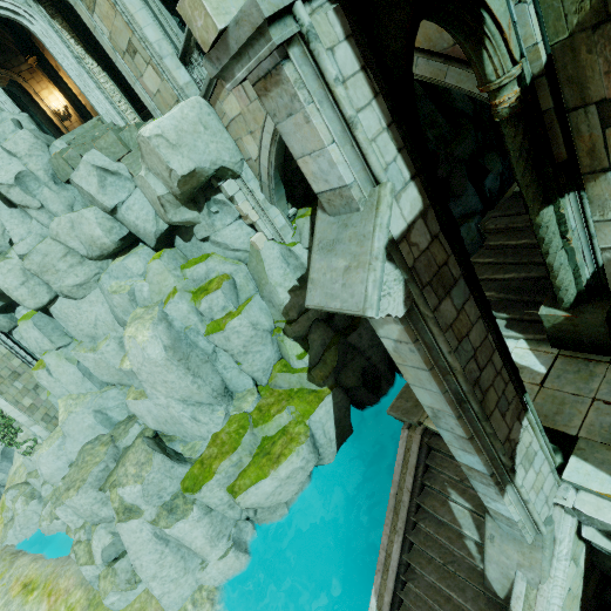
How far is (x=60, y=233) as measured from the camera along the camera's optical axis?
1383cm

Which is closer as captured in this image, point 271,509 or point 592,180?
point 592,180

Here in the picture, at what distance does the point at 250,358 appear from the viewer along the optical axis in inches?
597

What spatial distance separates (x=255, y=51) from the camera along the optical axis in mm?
2762

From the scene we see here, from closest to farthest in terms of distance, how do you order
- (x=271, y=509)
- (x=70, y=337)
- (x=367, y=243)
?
(x=367, y=243) → (x=271, y=509) → (x=70, y=337)

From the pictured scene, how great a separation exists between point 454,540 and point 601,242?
19.1 feet

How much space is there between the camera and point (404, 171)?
344 cm

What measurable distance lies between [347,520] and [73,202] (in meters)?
15.4

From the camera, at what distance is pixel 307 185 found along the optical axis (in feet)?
48.5

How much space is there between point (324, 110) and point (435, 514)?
753cm

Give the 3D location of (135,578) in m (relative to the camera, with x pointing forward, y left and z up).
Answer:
(14.50, 6.76, -10.79)

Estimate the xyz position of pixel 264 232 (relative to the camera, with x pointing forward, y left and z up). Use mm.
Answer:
(13700, 1558, 2674)

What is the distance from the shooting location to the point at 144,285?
1480 centimetres

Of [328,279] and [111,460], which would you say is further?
[111,460]

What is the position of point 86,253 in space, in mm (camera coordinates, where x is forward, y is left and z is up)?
(14454, 8782, 2060)

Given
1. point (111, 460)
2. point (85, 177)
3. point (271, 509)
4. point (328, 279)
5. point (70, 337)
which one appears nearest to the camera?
point (328, 279)

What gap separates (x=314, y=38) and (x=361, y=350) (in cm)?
1317

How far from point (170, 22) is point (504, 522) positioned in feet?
68.2

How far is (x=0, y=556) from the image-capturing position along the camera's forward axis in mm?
21644

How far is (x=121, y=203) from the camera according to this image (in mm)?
13350

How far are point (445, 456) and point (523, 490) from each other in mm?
2605

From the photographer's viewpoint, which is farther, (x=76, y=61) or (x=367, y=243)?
(x=76, y=61)

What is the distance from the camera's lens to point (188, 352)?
1430cm
